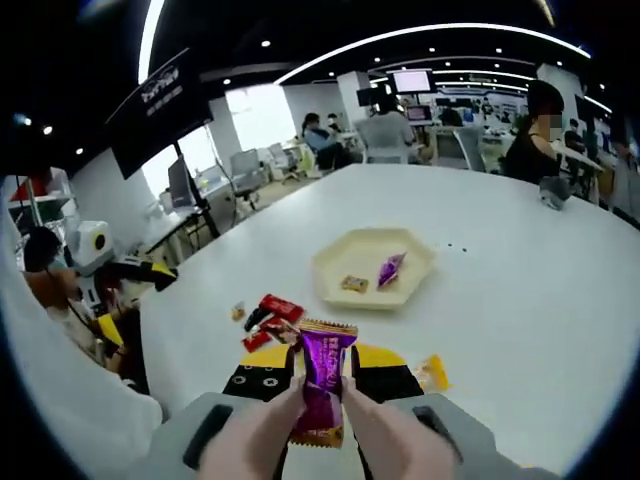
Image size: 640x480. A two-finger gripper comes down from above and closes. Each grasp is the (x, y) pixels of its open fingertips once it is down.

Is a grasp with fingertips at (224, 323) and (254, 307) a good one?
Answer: Yes

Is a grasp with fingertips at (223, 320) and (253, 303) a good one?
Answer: Yes

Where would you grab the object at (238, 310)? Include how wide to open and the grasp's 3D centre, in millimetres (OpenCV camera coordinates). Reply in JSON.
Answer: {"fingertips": [[229, 317], [247, 306]], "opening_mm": 41, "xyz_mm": [-159, 120, 361]}

